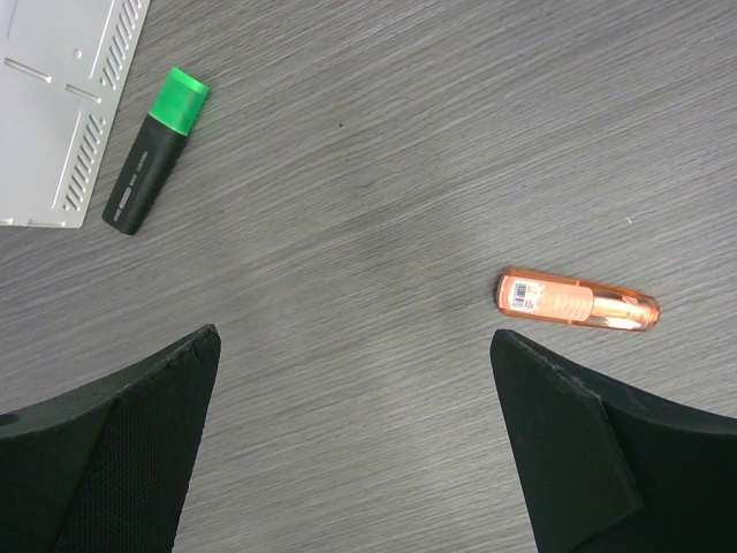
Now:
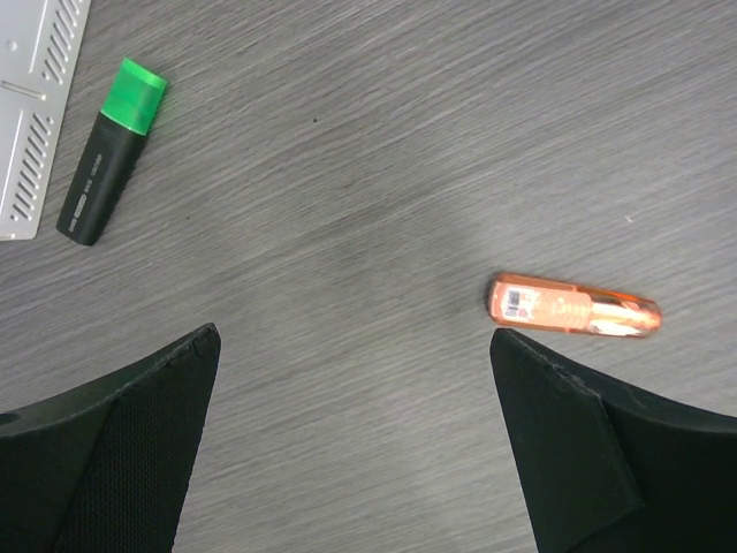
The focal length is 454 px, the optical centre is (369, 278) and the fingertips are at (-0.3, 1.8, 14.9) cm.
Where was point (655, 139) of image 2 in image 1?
[654, 147]
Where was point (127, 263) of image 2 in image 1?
[163, 252]
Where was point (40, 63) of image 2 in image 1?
[99, 71]
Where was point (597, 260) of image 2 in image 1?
[598, 258]
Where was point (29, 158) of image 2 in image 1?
[82, 154]
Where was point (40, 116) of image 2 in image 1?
[95, 117]
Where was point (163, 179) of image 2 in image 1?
[200, 176]
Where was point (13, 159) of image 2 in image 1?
[69, 155]
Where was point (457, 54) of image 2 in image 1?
[472, 68]
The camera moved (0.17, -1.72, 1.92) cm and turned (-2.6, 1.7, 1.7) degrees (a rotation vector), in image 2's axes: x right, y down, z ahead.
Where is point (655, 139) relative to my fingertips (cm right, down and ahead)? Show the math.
Match in image 1: (654, 147)
Lens distortion: small
With the camera's turn undone = (654, 147) rotated by (2.6, -1.7, -1.7) degrees = (635, 119)
Shift in x = 635 − 655 = -20 px
Pixels from centre = 635 − 369 = 266 px
Depth = (focal length × move right − pixels from centre × move ahead) / shift = (454 × 0.17 − 266 × 1.92) / (-20) = (77.18 − 510.72) / (-20) = -433.54 / (-20) = 21.7 cm
Right of the camera ≈ 13.9 cm
Down from the camera ≈ -6.7 cm
From the fingertips = (right, down, depth) − fingertips = (13.9, -6.7, 21.7) − (-0.3, 1.8, 14.9) = (14.2, -8.5, 6.8) cm
Would the fingertips close on that exact spot? no
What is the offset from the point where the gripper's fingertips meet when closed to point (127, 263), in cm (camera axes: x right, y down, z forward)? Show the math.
Match in image 1: (163, 252)
Lens distortion: small
With the camera's turn undone = (163, 252) rotated by (2.6, -1.7, -1.7) degrees = (145, 237)
Shift in y = 237 − 263 = -26 px
Pixels from centre = 237 − 278 = -41 px
Depth = (focal length × move down − pixels from centre × move ahead) / shift = (454 × (-1.72) − (-41) × 1.92) / (-26) = (-780.88 − (-78.72)) / (-26) = -702.16 / (-26) = 27.0 cm
Right of the camera ≈ -14.6 cm
Down from the camera ≈ -0.9 cm
From the fingertips = (right, down, depth) − fingertips = (-14.6, -0.9, 27.0) − (-0.3, 1.8, 14.9) = (-14.3, -2.7, 12.1) cm
Would the fingertips close on that exact spot? no
